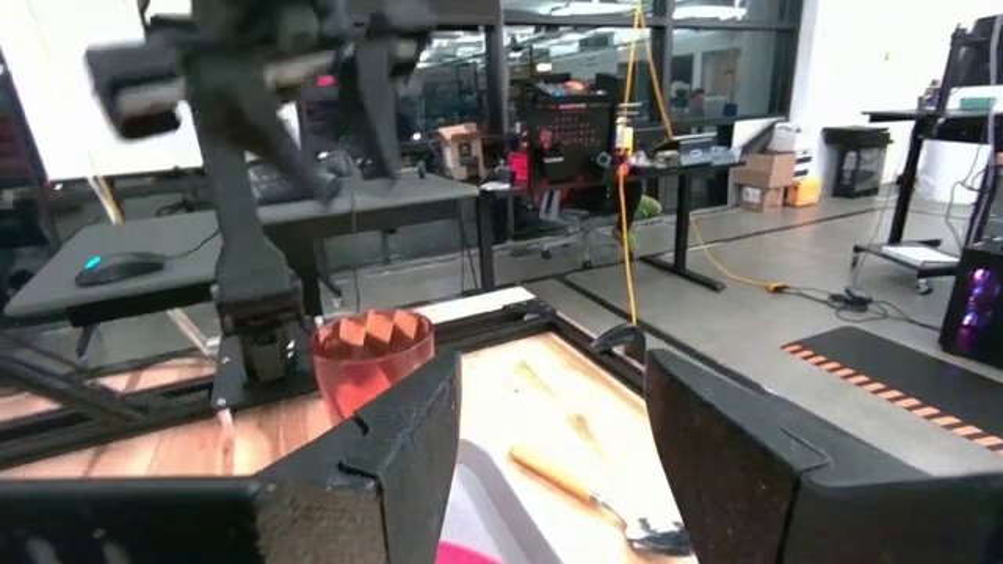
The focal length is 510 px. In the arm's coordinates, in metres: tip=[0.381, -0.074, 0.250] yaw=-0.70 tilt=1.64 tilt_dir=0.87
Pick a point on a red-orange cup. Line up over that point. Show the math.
Red-orange cup: pixel (373, 345)
Going straight down, the gripper lands: below the picture
Offset right in the picture: about -0.125 m
Offset up in the picture: about 0.269 m
Picture right, in the arm's axes = (cos(yaw), sin(yaw)) = (cos(-0.70), sin(-0.70)) = (0.765, -0.644)
Picture up, in the arm's axes = (-sin(yaw), cos(yaw)) = (0.644, 0.765)
Move = offset right * picture right + offset up * picture up = -0.125 * (0.765, -0.644) + 0.269 * (0.644, 0.765) = (0.078, 0.286) m
New position = tip + move = (0.381, -0.074) + (0.078, 0.286) = (0.459, 0.212) m
Distance to move = sqrt(0.078^2 + 0.286^2) = 0.296 m
Lined up before moving (within 0.02 m)? 0.296 >= 0.02, so no
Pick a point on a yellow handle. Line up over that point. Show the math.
Yellow handle: pixel (530, 459)
Going straight down, the gripper lands: below the picture
Offset right in the picture: about -0.006 m
Offset up in the picture: about 0.304 m
Picture right, in the arm's axes = (cos(yaw), sin(yaw)) = (cos(-0.70), sin(-0.70)) = (0.765, -0.644)
Picture up, in the arm's axes = (-sin(yaw), cos(yaw)) = (0.644, 0.765)
Move = offset right * picture right + offset up * picture up = -0.006 * (0.765, -0.644) + 0.304 * (0.644, 0.765) = (0.191, 0.236) m
New position = tip + move = (0.381, -0.074) + (0.191, 0.236) = (0.572, 0.162) m
Distance to move = sqrt(0.191^2 + 0.236^2) = 0.304 m
Lined up before moving (within 0.02 m)? 0.304 >= 0.02, so no
